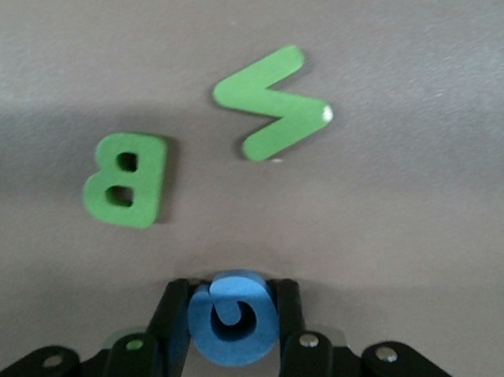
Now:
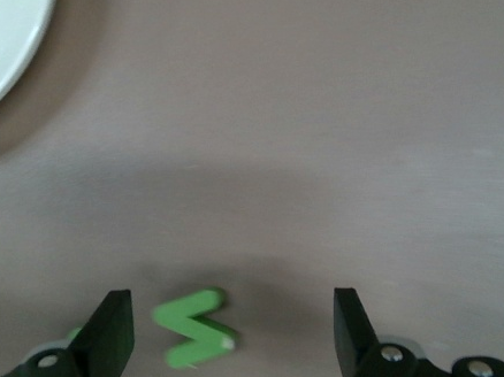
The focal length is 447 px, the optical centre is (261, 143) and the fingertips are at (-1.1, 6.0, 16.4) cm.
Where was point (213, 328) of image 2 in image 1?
[305, 97]
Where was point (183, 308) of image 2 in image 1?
[257, 76]
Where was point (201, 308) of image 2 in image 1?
[284, 73]
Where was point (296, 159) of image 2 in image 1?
out of view
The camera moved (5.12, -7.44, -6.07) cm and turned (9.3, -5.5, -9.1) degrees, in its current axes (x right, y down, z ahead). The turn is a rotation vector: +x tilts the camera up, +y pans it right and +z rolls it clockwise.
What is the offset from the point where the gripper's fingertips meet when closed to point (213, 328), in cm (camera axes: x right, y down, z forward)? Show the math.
Match in image 1: (305, 97)
Lens distortion: small
Without the rotation = (305, 97) rotated by (-9.3, 5.5, 9.1) degrees = (350, 180)
Shift in y = 180 − 328 = -148 px
Pixels from centre = 180 − 143 = 37 px
Depth = (focal length × move down − pixels from centre × move ahead) / shift = (447 × (-7.44) − 37 × (-6.07)) / (-148) = (-3325.68 − (-224.59)) / (-148) = -3101.09 / (-148) = 21.0 cm
Right of the camera = (x − centre x) × depth / focal length = (213 − 261) × 21.0 / 447 = -2.3 cm
Down from the camera = (y − centre y) × depth / focal length = (328 − 143) × 21.0 / 447 = 8.7 cm
Offset = (right, down, depth) − fingertips = (-2.3, 8.7, 21.0) − (-1.1, 6.0, 16.4) = (-1.2, 2.7, 4.6) cm
If I closed now, would that point be between the fingertips? no
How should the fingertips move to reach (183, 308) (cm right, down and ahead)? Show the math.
Match in image 1: (257, 76)
Lens distortion: small
Without the rotation = (257, 76) rotated by (-9.3, 5.5, 9.1) degrees = (305, 152)
Shift in y = 152 − 308 = -156 px
Pixels from centre = 152 − 143 = 9 px
Depth = (focal length × move down − pixels from centre × move ahead) / shift = (447 × (-7.44) − 9 × (-6.07)) / (-156) = (-3325.68 − (-54.63)) / (-156) = -3271.05 / (-156) = 21.0 cm
Right of the camera = (x − centre x) × depth / focal length = (183 − 261) × 21.0 / 447 = -3.7 cm
Down from the camera = (y − centre y) × depth / focal length = (308 − 143) × 21.0 / 447 = 7.8 cm
Offset = (right, down, depth) − fingertips = (-3.7, 7.8, 21.0) − (-1.1, 6.0, 16.4) = (-2.6, 1.8, 4.6) cm
If I closed now, would that point be between the fingertips? no
